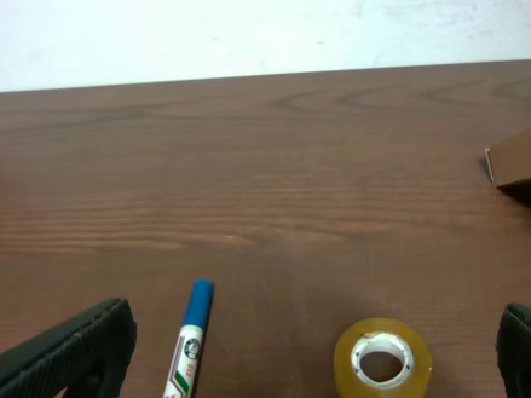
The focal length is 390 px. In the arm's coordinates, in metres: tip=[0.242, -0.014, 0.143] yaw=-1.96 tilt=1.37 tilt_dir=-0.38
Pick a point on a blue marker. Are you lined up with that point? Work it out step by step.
Blue marker: at (192, 321)
Going straight down, the gripper lands: below the picture
Offset right in the picture ≈ -0.086 m
Offset up in the picture ≈ 0.094 m
Picture right, in the arm's axes = (cos(yaw), sin(yaw)) = (cos(-1.96), sin(-1.96)) = (-0.379, -0.925)
Picture up, in the arm's axes = (-sin(yaw), cos(yaw)) = (0.925, -0.379)
Move = offset right * picture right + offset up * picture up = -0.086 * (-0.379, -0.925) + 0.094 * (0.925, -0.379) = (0.120, 0.044) m
Target = tip + move = (0.242, -0.014) + (0.120, 0.044) = (0.362, 0.030) m
Distance to move = sqrt(0.120^2 + 0.044^2) = 0.128 m
Lined up (within 0.02 m)? 0.128 >= 0.02, so no
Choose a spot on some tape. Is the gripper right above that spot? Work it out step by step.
Tape: at (375, 334)
Going straight down, the gripper lands: below the picture
Offset right in the picture ≈ 0.031 m
Offset up in the picture ≈ 0.079 m
Picture right, in the arm's axes = (cos(yaw), sin(yaw)) = (cos(-1.96), sin(-1.96)) = (-0.379, -0.925)
Picture up, in the arm's axes = (-sin(yaw), cos(yaw)) = (0.925, -0.379)
Move = offset right * picture right + offset up * picture up = 0.031 * (-0.379, -0.925) + 0.079 * (0.925, -0.379) = (0.061, -0.059) m
Target = tip + move = (0.242, -0.014) + (0.061, -0.059) = (0.303, -0.073) m
Distance to move = sqrt(0.061^2 + (-0.059)^2) = 0.085 m
Lined up (within 0.02 m)? 0.085 >= 0.02, so no
